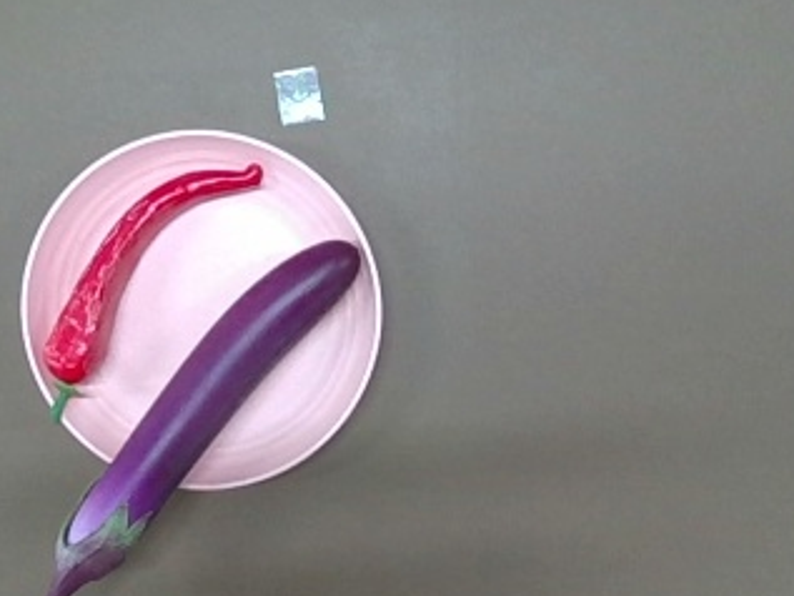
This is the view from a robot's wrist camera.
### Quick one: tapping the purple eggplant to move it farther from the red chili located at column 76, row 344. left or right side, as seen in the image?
left

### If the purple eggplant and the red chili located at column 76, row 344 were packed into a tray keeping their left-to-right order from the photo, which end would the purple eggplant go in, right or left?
right

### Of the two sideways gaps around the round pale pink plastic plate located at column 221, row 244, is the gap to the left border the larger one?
no

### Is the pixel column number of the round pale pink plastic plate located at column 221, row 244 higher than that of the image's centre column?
no

